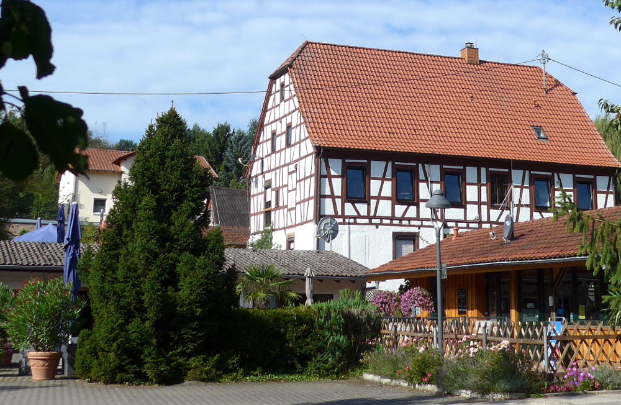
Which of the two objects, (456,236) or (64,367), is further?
(456,236)

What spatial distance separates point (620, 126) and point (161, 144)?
8607 mm

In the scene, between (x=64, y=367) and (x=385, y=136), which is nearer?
(x=64, y=367)

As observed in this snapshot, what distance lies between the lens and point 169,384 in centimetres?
1486

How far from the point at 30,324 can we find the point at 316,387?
220 inches

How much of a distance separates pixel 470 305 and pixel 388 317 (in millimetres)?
3664

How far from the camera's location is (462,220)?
3381 cm

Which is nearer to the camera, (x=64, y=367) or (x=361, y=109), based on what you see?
(x=64, y=367)

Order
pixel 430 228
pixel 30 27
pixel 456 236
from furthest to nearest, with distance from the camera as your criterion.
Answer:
1. pixel 430 228
2. pixel 456 236
3. pixel 30 27

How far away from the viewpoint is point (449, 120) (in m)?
36.0

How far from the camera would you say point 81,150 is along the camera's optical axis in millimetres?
2266

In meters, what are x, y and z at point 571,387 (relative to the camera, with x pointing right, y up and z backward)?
(4.28, -3.03, -12.97)

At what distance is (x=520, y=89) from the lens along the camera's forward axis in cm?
3906

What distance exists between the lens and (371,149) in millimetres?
32469

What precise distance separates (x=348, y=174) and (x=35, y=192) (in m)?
39.9

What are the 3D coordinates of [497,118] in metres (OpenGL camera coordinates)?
(8.70, 3.88, -36.75)

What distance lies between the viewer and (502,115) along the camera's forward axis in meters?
37.1

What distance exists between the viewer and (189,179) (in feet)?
51.7

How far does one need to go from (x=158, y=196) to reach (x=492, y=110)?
24.9 metres

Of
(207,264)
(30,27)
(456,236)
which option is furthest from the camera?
(456,236)

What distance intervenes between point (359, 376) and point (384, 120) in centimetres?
1966

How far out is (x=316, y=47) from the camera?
3709 cm

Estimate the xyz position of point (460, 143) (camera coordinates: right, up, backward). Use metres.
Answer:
(6.55, 2.56, -34.53)
